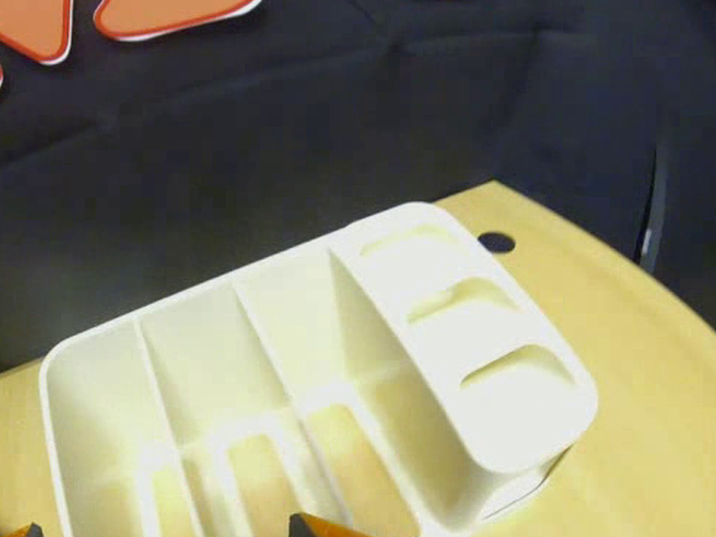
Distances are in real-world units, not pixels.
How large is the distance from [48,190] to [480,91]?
52.5 cm

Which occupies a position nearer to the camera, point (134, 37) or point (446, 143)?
point (134, 37)

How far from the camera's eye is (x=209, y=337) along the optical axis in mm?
355

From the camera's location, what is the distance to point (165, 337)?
1.101 feet

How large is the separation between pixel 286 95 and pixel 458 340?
307 millimetres

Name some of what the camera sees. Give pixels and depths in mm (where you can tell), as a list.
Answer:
- bench [668,472]
- shelf [318,413]: 430 mm

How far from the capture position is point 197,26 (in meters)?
0.351

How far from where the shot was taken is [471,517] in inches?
11.23

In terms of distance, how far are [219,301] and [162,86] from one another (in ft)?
0.754

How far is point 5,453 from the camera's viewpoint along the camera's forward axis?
1.290 ft

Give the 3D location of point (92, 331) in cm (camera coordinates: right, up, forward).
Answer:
(-19.7, -5.3, 30.7)

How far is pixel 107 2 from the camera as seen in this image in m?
0.294

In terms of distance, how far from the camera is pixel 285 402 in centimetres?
43.2

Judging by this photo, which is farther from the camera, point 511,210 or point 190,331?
point 511,210

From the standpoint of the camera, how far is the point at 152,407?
36.4cm

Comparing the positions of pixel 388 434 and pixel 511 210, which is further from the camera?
pixel 511 210

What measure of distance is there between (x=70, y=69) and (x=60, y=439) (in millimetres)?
353

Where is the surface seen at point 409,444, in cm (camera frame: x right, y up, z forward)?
(5.1, -15.4, 36.0)
